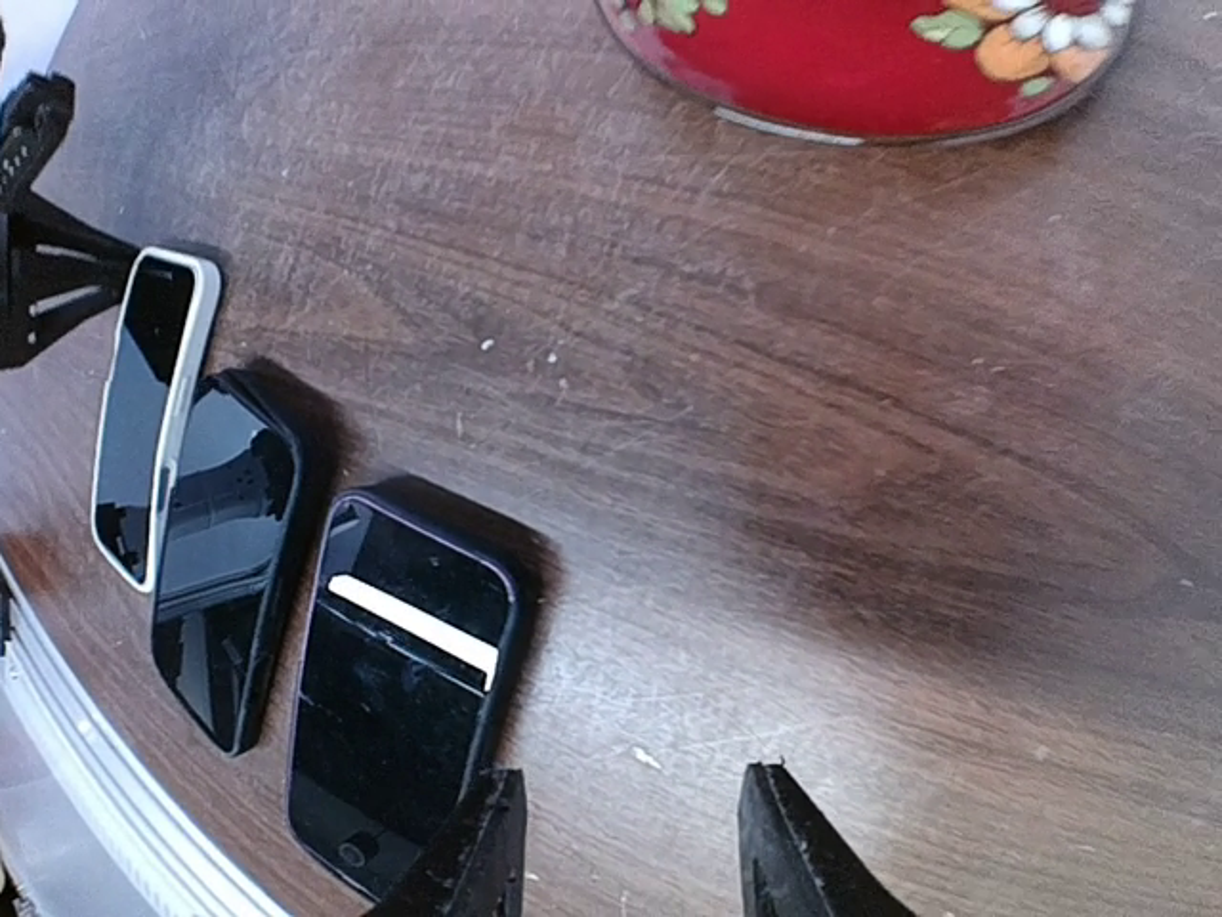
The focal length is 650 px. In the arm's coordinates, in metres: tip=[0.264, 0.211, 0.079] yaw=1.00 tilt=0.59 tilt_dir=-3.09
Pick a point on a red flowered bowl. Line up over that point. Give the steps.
Red flowered bowl: pixel (846, 71)
Spot straight below the gripper: (729, 680)
Gap right in the image ≈ 0.040 m
Gap up in the image ≈ 0.154 m
Image right, in the arm's axes = (cos(yaw), sin(yaw)) = (cos(1.00), sin(1.00)) = (0.540, 0.841)
Image up, in the arm's axes = (-sin(yaw), cos(yaw)) = (-0.841, 0.540)
Move = gap right × image right + gap up × image up = 0.040 × (0.540, 0.841) + 0.154 × (-0.841, 0.540) = (-0.108, 0.117) m
Goal = tip + move = (0.264, 0.211) + (-0.108, 0.117) = (0.156, 0.328) m
Length of the move = √((-0.108)² + 0.117²) = 0.159 m
Lined up before the move (within 0.02 m)? 0.159 ≥ 0.02, so no
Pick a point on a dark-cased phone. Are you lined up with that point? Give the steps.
Dark-cased phone: pixel (417, 629)
Spot straight below the gripper: (729, 680)
Gap right in the image ≈ -0.089 m
Gap up in the image ≈ 0.008 m
Image right, in the arm's axes = (cos(yaw), sin(yaw)) = (cos(1.00), sin(1.00)) = (0.540, 0.841)
Image up, in the arm's axes = (-sin(yaw), cos(yaw)) = (-0.841, 0.540)
Move = gap right × image right + gap up × image up = -0.089 × (0.540, 0.841) + 0.008 × (-0.841, 0.540) = (-0.055, -0.071) m
Goal = tip + move = (0.264, 0.211) + (-0.055, -0.071) = (0.209, 0.140) m
Length of the move = √((-0.055)² + (-0.071)²) = 0.090 m
Lined up (within 0.02 m)? 0.090 ≥ 0.02, so no
